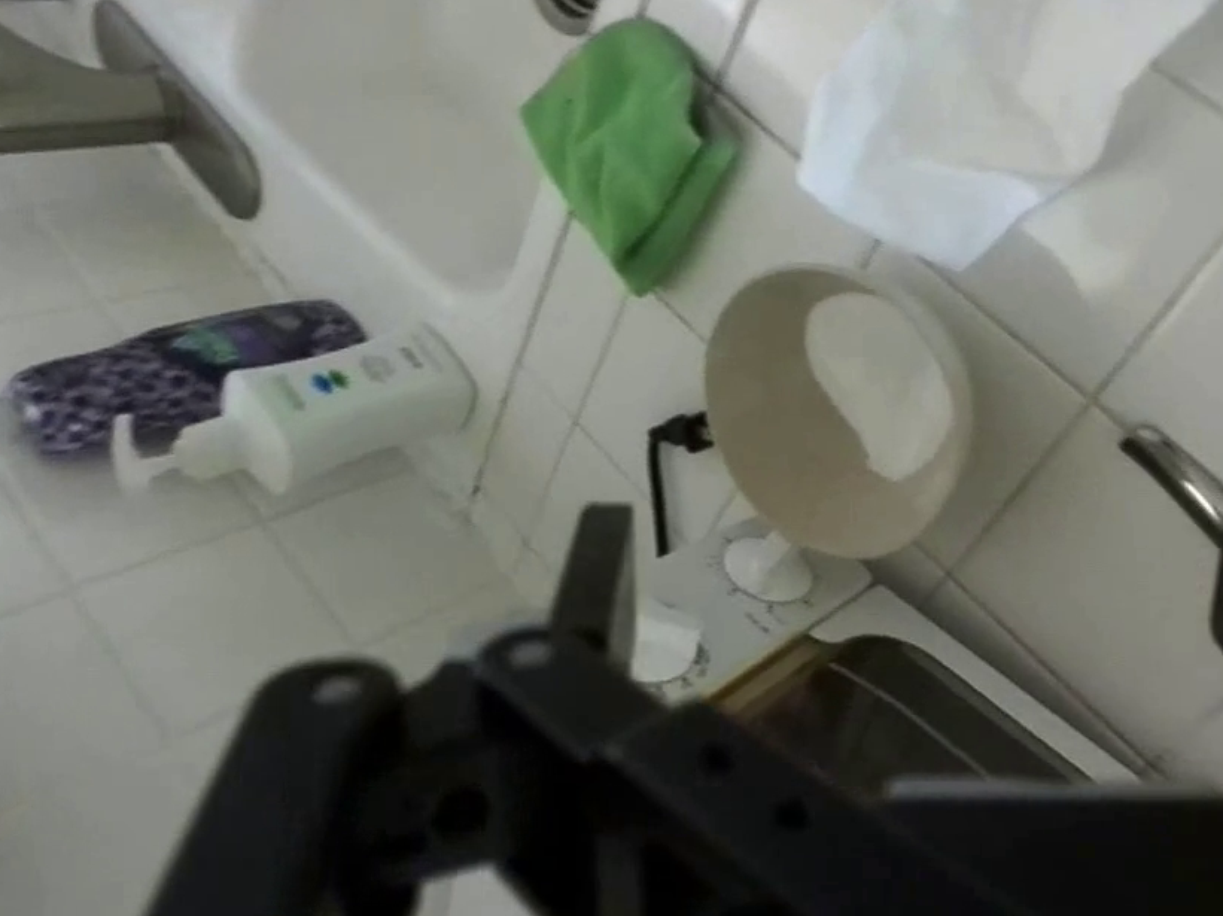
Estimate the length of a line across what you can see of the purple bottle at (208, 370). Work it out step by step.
True size: about 21.6 cm
Endpoints: (23, 426), (358, 325)
Apparent size = sqrt((358 - 23)^2 + (426 - 325)^2) = 350 px
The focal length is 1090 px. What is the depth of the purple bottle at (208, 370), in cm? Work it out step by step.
Depth = focal length * true size / apparent size = 1090 * 21.6 / 350 = 67.3 cm
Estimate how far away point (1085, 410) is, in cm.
42.9
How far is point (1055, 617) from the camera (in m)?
0.462
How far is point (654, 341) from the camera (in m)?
0.583
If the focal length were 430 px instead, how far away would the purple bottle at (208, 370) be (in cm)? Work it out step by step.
Depth = focal length * true size / apparent size = 430 * 21.6 / 350 = 26.5 cm
